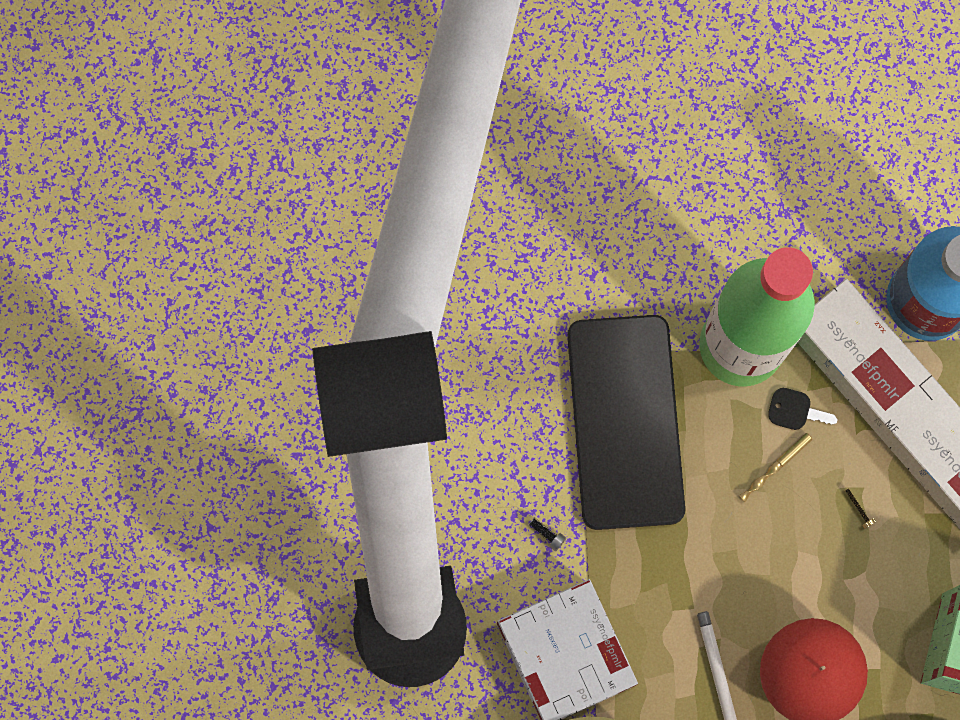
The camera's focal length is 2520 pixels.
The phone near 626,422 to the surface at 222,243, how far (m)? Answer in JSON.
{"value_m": 0.3}
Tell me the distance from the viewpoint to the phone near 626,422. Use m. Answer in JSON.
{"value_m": 1.7}
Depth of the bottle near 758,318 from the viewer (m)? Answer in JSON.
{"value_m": 1.6}
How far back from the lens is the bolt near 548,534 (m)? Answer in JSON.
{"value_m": 1.7}
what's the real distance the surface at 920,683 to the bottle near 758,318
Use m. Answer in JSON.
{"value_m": 0.3}
